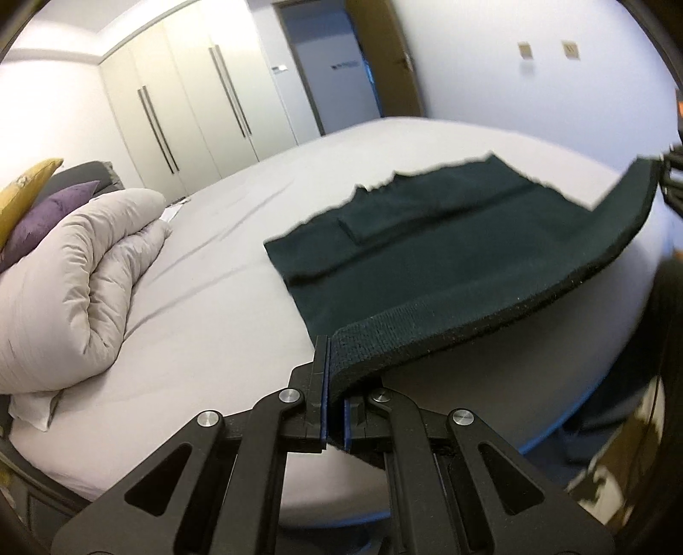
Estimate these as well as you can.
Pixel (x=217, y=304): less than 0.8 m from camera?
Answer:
Yes.
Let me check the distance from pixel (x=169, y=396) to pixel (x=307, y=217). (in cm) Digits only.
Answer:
49.4
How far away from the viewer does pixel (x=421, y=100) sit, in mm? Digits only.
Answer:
2309
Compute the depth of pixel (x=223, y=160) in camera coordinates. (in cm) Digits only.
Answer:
248.0
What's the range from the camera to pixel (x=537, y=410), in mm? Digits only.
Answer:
162
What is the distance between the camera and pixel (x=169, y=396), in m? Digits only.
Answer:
0.328
